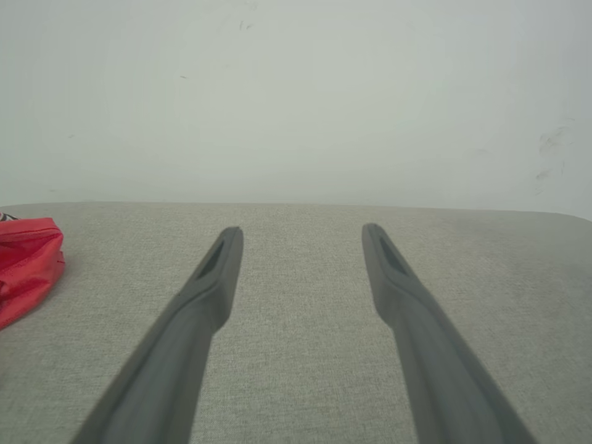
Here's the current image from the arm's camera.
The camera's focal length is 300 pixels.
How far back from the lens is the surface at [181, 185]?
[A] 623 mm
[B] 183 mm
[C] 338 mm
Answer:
A
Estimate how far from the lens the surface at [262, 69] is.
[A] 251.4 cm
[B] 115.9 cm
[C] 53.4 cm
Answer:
C
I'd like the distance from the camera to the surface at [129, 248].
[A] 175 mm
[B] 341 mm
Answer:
B
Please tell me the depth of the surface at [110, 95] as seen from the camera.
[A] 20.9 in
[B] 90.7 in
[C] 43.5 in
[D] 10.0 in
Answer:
A
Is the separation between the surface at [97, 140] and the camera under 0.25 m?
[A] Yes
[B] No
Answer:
B
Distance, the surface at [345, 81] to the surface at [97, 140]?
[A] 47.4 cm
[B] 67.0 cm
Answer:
A
